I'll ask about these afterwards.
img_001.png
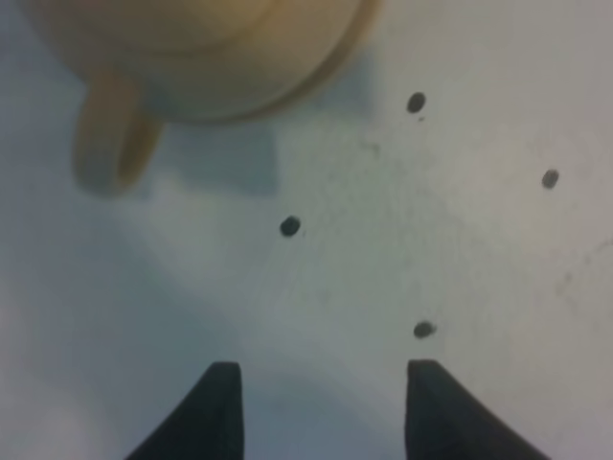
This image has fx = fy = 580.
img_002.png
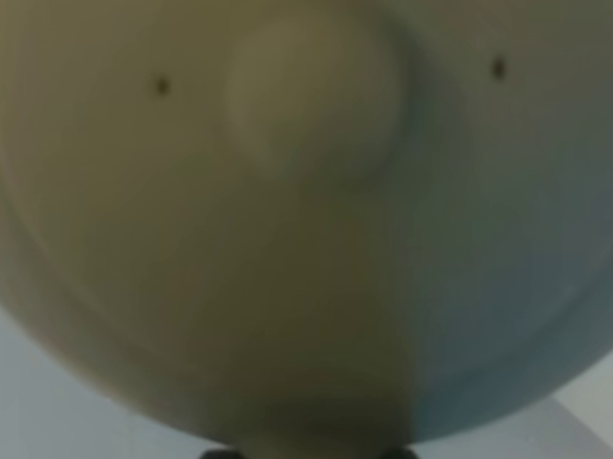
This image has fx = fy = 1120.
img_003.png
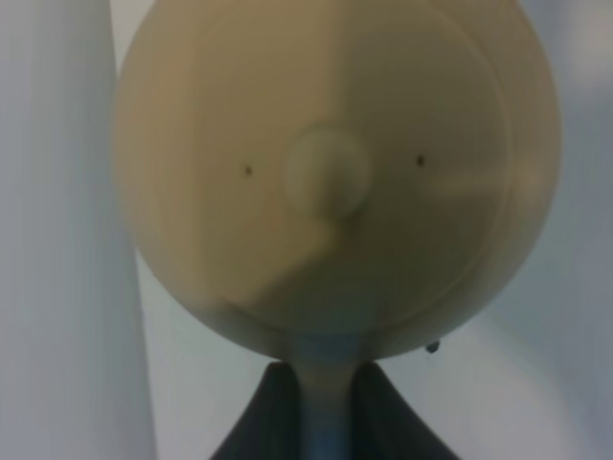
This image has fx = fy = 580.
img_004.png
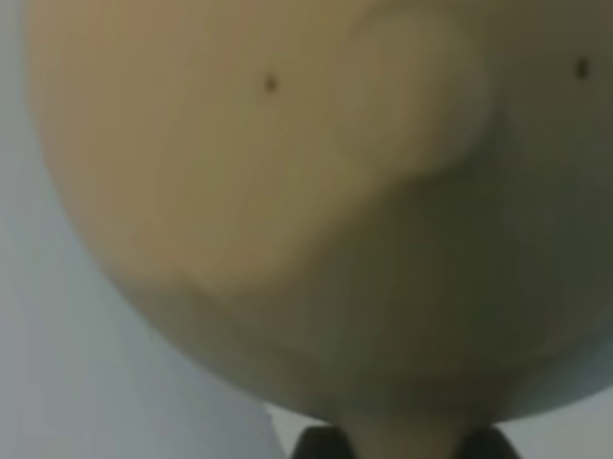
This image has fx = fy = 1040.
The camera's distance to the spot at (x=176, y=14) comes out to 9.3 cm.
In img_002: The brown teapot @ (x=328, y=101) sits 9.2 cm from the camera.
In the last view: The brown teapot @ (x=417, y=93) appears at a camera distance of 9.0 cm.
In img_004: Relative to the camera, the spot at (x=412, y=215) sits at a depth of 9.4 cm.
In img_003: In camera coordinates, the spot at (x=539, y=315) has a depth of 19.8 cm.
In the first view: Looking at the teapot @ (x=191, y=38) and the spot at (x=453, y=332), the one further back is the spot at (x=453, y=332).
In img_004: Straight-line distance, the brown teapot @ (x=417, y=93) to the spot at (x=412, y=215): 1.1 cm.
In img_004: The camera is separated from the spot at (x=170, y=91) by 9.5 cm.
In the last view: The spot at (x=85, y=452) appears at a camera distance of 32.4 cm.
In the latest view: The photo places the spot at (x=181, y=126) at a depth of 9.6 cm.
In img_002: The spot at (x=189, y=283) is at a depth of 10.0 cm.
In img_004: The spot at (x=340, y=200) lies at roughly 9.5 cm from the camera.
